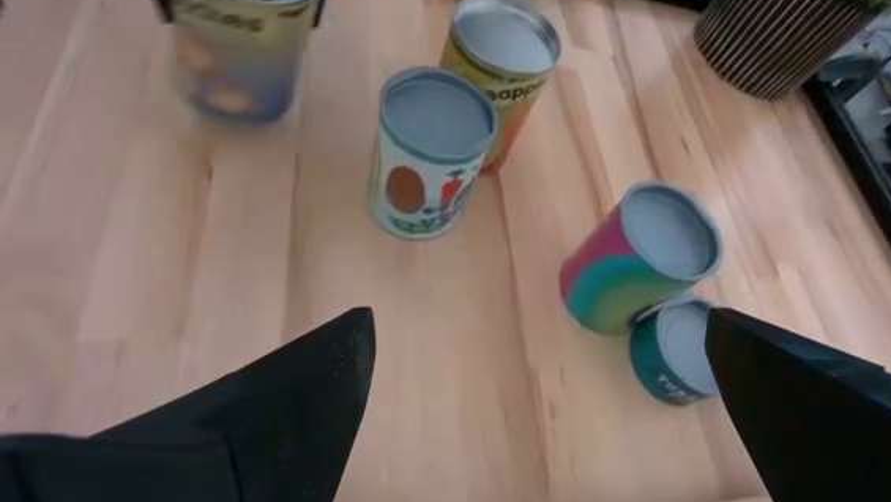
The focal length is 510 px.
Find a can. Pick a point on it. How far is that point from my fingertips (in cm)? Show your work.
Where the fingertips would meet: at (550, 326), depth ≈ 10.9 cm
Can: at (502, 44), depth ≈ 29.5 cm
Forward = object depth - fingertip depth = 29.5 - 10.9 = 18.6 cm
Right of the fingertips ≈ -1.0 cm
Down from the fingertips ≈ -13.1 cm
Distance = √(forward² + right² + down²) = √(18.6² + (-1.0)² + (-13.1)²) = 22.8 cm
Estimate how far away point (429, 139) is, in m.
0.27
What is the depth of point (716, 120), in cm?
49.6
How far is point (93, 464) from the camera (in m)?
0.04
